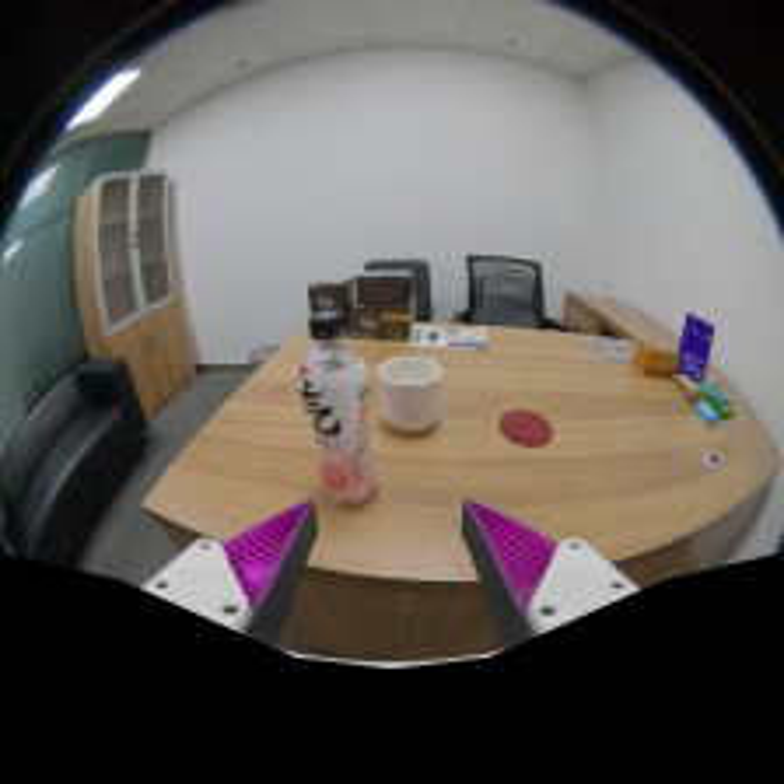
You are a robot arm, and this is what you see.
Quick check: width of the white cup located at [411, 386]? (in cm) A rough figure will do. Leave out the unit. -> 7
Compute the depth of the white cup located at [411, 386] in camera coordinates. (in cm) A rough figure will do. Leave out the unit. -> 39
